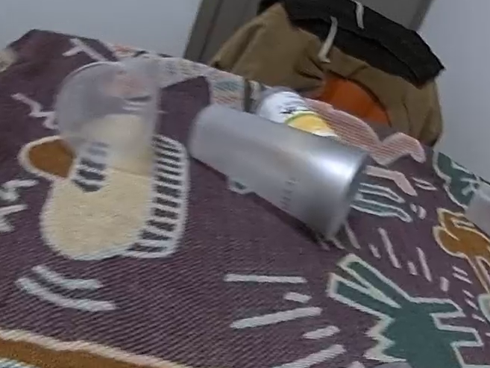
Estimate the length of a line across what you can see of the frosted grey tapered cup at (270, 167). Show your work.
Real size ≈ 6.4 cm
Opposite edges: (259, 195), (288, 126)
Size in pixels = √((288 − 259)² + (195 − 126)²) = 75 px
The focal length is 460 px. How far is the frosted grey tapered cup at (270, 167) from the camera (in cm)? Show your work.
Depth = focal length × real size / size in pixels = 460 × 6.4 / 75 = 39.3 cm
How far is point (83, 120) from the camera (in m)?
0.350
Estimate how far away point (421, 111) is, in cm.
107.0
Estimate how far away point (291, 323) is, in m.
0.301
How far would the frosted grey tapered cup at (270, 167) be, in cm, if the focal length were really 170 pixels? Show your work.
Depth = focal length × real size / size in pixels = 170 × 6.4 / 75 = 14.5 cm
